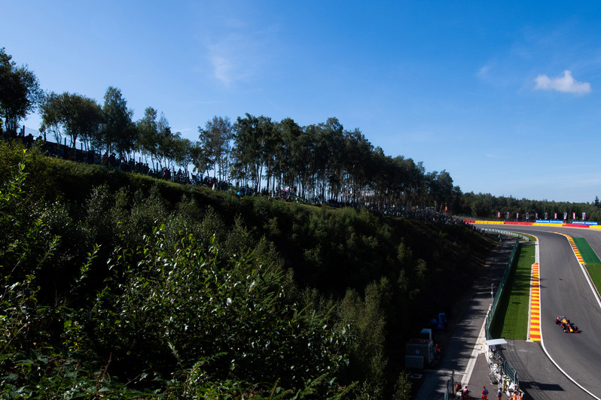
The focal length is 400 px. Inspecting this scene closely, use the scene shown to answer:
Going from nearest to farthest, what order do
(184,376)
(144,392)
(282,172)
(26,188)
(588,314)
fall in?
(144,392), (184,376), (26,188), (588,314), (282,172)

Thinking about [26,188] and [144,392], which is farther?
[26,188]

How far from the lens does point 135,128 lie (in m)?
53.2

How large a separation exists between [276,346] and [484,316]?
134 feet

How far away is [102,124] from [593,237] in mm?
84933

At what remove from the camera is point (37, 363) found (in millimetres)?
4744

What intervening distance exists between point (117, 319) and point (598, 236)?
91.0m

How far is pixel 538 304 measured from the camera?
40.8 meters

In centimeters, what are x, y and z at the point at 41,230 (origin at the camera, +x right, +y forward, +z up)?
(-471, 787, -59)

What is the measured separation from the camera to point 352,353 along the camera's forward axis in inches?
451

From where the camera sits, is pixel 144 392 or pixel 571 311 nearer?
pixel 144 392

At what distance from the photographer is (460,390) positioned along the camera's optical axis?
2389cm

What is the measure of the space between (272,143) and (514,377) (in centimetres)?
3761

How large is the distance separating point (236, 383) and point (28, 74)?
4776cm

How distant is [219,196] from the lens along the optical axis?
38.3 meters

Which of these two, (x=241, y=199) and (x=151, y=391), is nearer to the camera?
(x=151, y=391)

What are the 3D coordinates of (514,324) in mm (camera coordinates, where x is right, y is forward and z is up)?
(20550, 36539, -11981)

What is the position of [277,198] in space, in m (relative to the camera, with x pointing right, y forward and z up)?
(-2.61, 50.85, 0.03)

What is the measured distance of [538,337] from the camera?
3323 cm

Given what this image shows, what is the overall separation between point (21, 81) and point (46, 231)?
129 ft

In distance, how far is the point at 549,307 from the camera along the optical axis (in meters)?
39.5

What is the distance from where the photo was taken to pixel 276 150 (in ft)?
175

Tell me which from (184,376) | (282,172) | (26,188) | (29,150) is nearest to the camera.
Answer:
(184,376)
